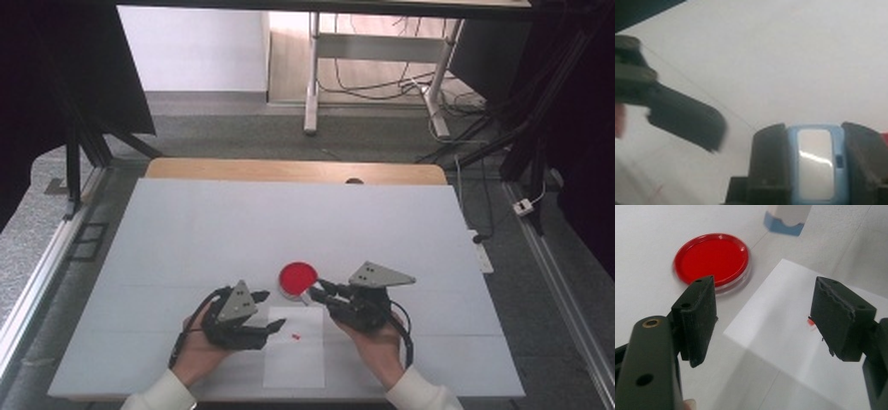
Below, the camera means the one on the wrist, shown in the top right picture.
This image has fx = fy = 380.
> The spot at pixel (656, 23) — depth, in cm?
48.6 centimeters, roughly.
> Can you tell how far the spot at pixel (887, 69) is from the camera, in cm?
That's 30.3 centimeters.
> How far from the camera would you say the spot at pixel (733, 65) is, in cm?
It's roughly 36.6 centimeters from the lens.
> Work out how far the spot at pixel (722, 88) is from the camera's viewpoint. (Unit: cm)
It's about 33.9 centimeters away.
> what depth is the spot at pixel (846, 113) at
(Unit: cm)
Roughly 27.4 centimeters from the viewpoint.
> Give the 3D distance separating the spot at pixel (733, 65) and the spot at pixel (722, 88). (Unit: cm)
Looks like 3.5 centimeters.
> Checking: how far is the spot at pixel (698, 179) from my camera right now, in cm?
Roughly 25.8 centimeters from the viewpoint.
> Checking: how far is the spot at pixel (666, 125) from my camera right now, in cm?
19.3 centimeters or so.
